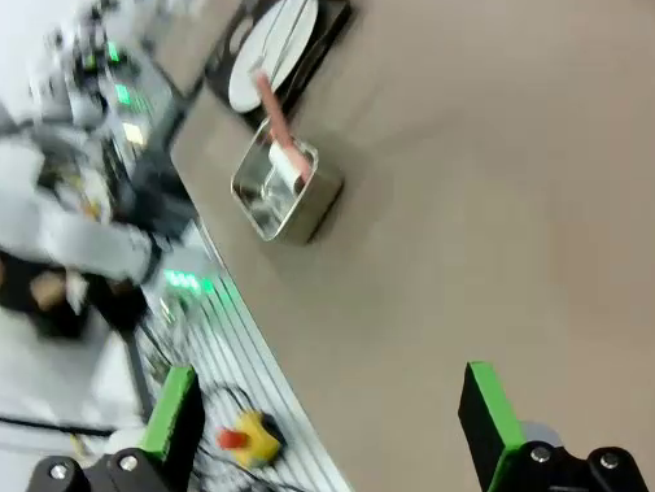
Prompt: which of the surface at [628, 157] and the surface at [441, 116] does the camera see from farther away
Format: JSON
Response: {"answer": "surface at [441, 116]"}

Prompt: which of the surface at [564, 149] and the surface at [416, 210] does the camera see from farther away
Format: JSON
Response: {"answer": "surface at [416, 210]"}

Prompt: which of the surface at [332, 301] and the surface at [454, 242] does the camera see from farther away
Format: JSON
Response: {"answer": "surface at [332, 301]"}

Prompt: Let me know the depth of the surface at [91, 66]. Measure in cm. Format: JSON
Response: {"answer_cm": 95.7}

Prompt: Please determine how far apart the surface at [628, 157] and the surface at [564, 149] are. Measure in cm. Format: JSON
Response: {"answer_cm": 6.1}

